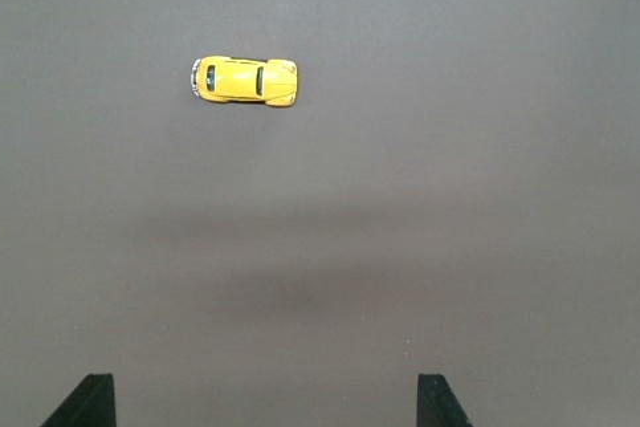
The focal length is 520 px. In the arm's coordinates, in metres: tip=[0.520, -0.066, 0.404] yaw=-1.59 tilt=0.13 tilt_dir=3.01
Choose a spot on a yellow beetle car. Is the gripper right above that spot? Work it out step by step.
Yellow beetle car: pixel (245, 82)
Where the gripper would land: (296, 166)
Error right in the picture ≈ -0.049 m
Error up in the picture ≈ 0.091 m
Picture right, in the arm's axes = (cos(yaw), sin(yaw)) = (cos(-1.59), sin(-1.59)) = (-0.019, -1.000)
Picture up, in the arm's axes = (-sin(yaw), cos(yaw)) = (1.000, -0.019)
Move = error right × picture right + error up × picture up = -0.049 × (-0.019, -1.000) + 0.091 × (1.000, -0.019) = (0.092, 0.047) m
Target = tip + move = (0.520, -0.066) + (0.092, 0.047) = (0.612, -0.019) m
Distance to move = √(0.092² + 0.047²) = 0.103 m
Lined up (within 0.02 m)? 0.103 ≥ 0.02, so no
